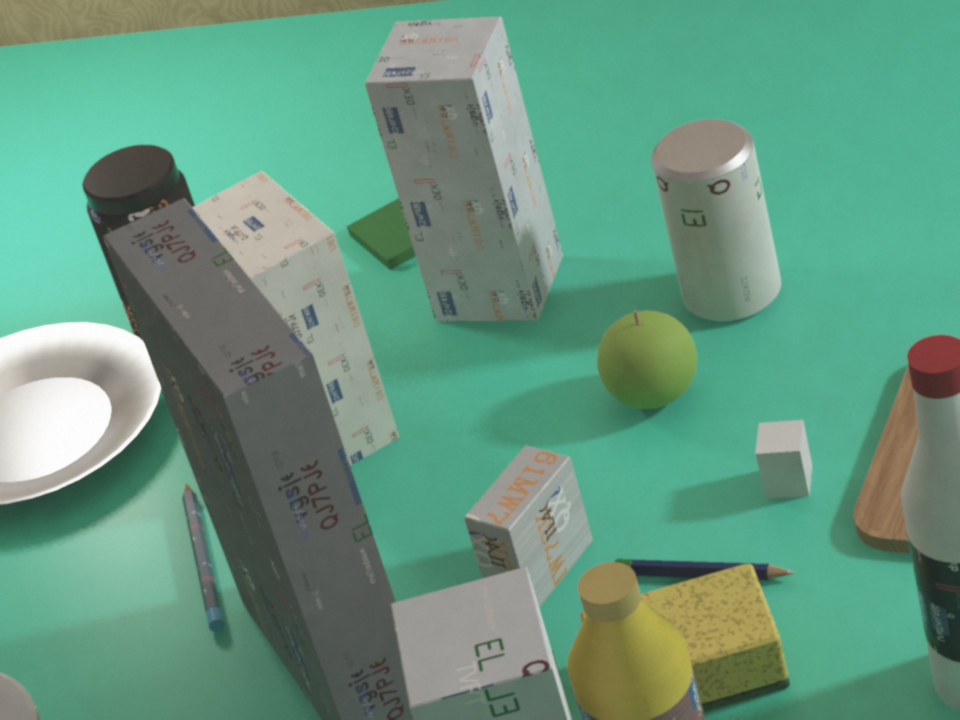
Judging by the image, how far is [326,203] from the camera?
2042 millimetres

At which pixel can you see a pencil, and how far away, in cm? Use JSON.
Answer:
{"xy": [697, 568], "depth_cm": 163.8}

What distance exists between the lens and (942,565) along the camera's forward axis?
56.93 inches

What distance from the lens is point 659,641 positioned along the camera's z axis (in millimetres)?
1414

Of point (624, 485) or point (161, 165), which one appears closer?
point (624, 485)

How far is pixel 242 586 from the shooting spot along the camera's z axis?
1.68 m

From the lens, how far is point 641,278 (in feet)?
6.18

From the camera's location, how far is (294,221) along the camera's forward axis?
172.6 centimetres

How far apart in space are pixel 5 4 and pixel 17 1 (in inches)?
0.45

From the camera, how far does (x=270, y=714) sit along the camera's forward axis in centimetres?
163.6

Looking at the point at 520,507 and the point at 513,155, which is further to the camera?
the point at 513,155

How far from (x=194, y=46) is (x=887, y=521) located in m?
0.86

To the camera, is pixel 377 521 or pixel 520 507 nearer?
pixel 520 507

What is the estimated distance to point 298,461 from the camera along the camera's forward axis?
4.736ft

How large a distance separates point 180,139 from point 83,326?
0.26 metres

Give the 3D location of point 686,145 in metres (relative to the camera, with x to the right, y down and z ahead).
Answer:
(0.132, -0.137, 1.778)

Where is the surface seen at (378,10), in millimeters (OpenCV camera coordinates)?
(-82, -281, 2242)

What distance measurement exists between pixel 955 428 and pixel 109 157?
0.72 metres
